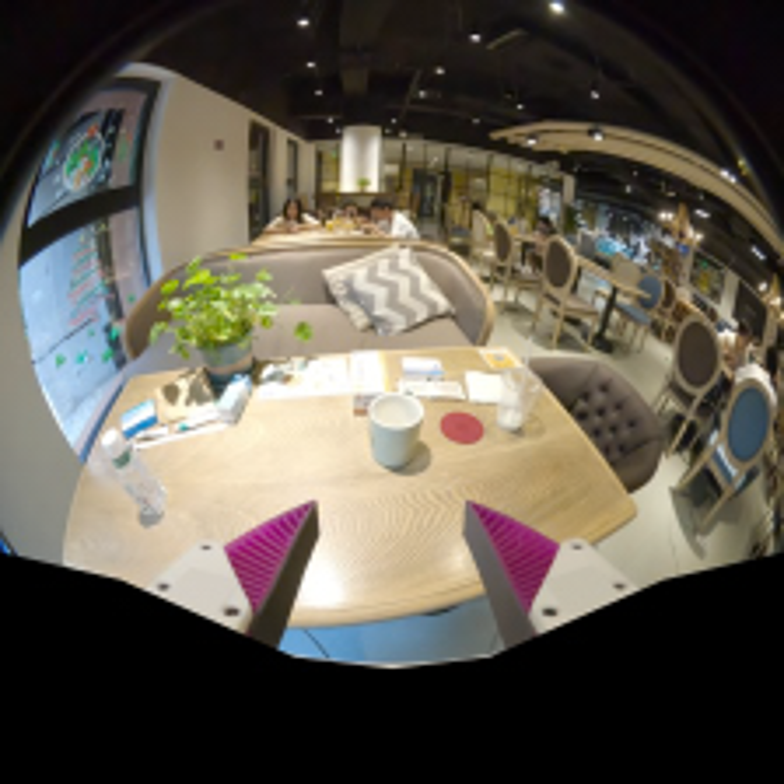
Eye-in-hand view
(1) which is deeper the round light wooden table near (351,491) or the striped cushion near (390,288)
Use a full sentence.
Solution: Depth comparison of the round light wooden table near (351,491) and the striped cushion near (390,288): the farther is the striped cushion.
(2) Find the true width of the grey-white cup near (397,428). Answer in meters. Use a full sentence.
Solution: A grasp on the grey-white cup near (397,428) requires a jaw opening of about 0.075 m.
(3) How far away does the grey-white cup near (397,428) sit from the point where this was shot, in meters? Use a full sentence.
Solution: Looking through the camera, the grey-white cup near (397,428) is about 0.444 m away.
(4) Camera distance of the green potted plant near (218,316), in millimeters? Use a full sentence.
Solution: Along the camera's viewing axis, the green potted plant near (218,316) is 538 mm out.
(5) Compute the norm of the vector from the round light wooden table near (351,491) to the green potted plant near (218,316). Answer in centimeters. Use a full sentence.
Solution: As the crow flies, the round light wooden table near (351,491) to the green potted plant near (218,316) is 43.0 cm.
